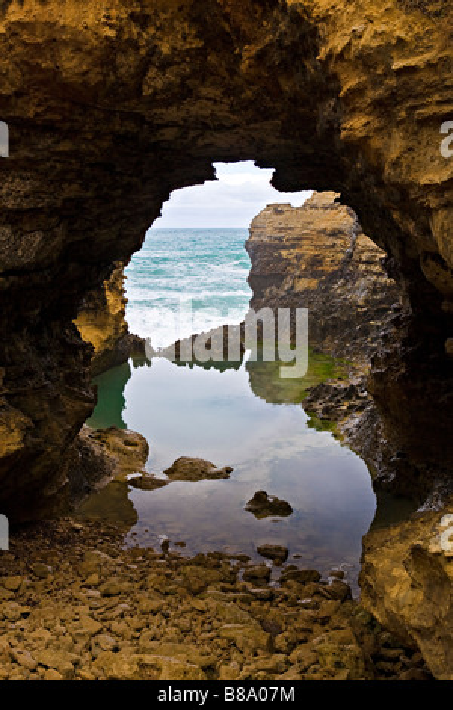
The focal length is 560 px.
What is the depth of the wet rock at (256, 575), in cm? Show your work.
Endpoints: (242, 574), (270, 574)
Physical span: about 38.7 cm
Apparent span = 270 - 242 = 28 px
Depth = focal length * physical span / apparent span = 560 * 38.7 / 28 = 774.0 cm
